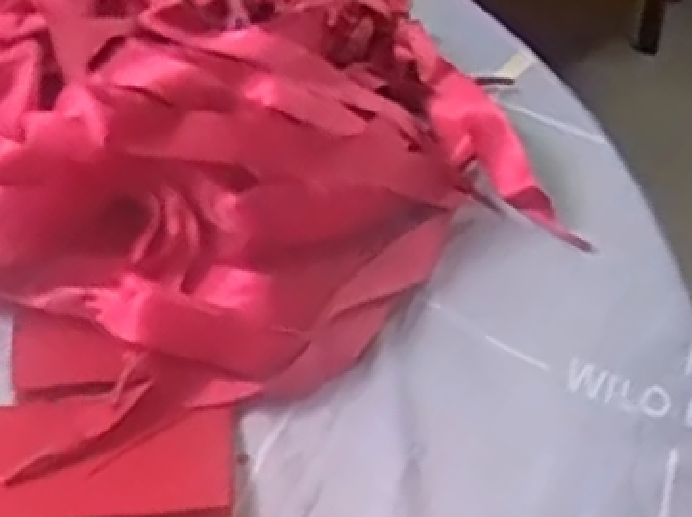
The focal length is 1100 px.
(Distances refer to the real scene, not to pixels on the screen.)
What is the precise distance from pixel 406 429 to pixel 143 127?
0.17m

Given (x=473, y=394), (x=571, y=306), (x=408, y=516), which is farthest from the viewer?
(x=571, y=306)

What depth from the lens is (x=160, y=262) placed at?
468 mm

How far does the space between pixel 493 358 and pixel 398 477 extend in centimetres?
7.5

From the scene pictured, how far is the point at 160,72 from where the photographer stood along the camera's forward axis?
49.2cm

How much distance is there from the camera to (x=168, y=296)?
42.7cm

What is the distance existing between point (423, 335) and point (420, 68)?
0.565 ft

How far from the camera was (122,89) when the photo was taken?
491 mm

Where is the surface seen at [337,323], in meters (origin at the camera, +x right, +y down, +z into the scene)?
(-0.003, 0.027, 0.443)

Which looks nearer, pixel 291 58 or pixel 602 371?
pixel 602 371

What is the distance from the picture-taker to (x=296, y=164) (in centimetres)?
47.6

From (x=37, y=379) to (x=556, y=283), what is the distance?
0.23 m

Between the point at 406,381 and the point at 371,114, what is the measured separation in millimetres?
129

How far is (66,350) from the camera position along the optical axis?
17.31 inches

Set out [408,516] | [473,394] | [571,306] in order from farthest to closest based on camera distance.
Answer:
1. [571,306]
2. [473,394]
3. [408,516]

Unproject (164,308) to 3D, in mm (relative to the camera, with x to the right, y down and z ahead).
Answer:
(-70, 20, 427)

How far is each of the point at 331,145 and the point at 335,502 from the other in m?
0.17

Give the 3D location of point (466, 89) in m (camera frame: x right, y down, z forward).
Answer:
(0.060, -0.082, 0.549)

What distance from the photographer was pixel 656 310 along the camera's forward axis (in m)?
0.47

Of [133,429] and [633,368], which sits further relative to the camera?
[633,368]

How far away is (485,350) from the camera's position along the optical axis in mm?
454

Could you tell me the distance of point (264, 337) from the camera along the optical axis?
42.9 centimetres
